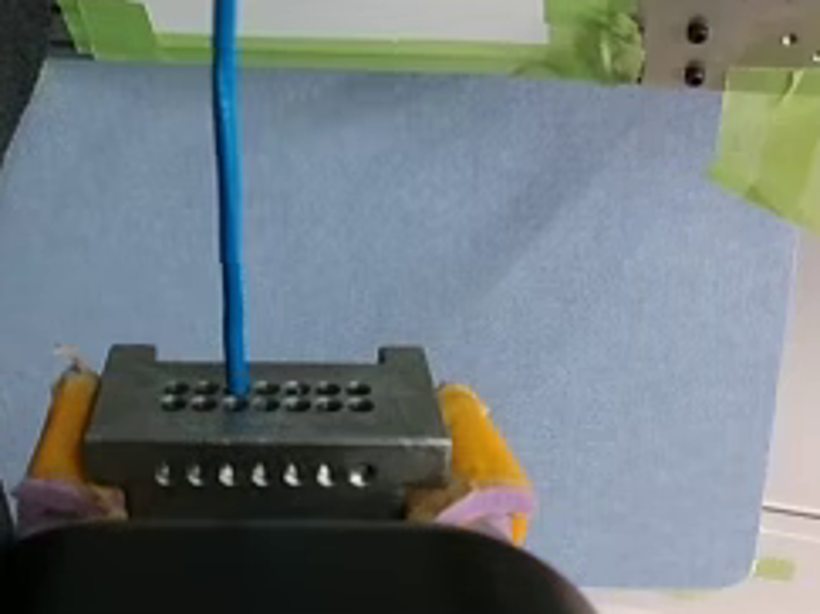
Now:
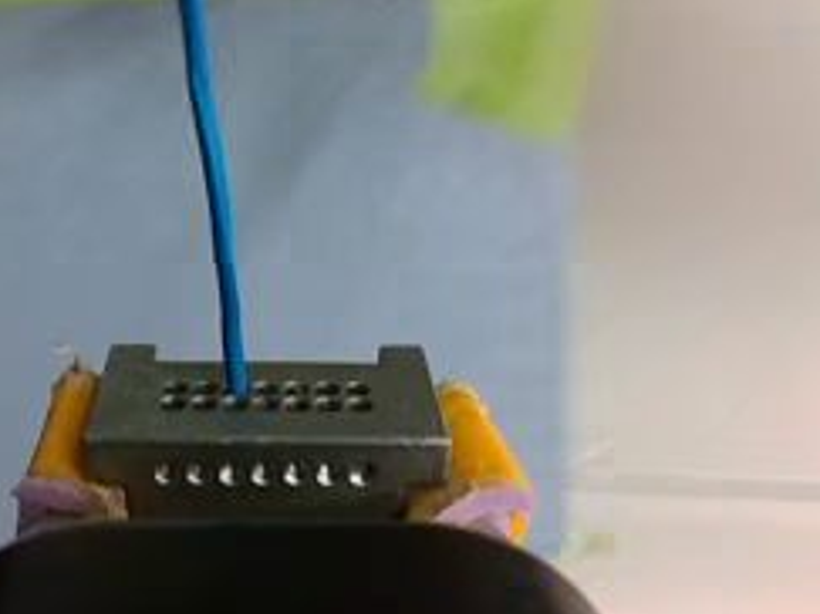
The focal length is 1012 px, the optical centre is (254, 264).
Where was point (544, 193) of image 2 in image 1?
[770, 263]
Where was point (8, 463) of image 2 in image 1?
hidden
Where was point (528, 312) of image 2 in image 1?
[733, 363]
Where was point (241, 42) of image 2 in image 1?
[517, 108]
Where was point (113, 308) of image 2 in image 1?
[359, 318]
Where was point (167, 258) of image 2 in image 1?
[414, 281]
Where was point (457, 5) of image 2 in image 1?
[744, 114]
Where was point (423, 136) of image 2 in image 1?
[666, 202]
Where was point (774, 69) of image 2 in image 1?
out of view
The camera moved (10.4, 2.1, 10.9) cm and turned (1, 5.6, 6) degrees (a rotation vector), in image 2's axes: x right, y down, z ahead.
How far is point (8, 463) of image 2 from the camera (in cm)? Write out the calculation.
Match in image 1: hidden, so can't triangulate
Depth by eye ≈ 76.1 cm
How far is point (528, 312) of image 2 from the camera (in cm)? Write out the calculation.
Match in image 1: (733, 363)
Lens distortion: small
With the camera's turn undone = (733, 363) rotated by (-1, -5.6, -6) degrees = (626, 333)
Disparity in x = 626 - 528 = 98 px
Pixels from centre = 626 - 254 = 372 px
Depth = (focal length × move right - pixels from centre × move ahead) / disparity = (1012 × 10.4 - 372 × 10.9) / 98 = (10524.8 - 4054.8) / 98 = 6470 / 98 = 66.0 cm
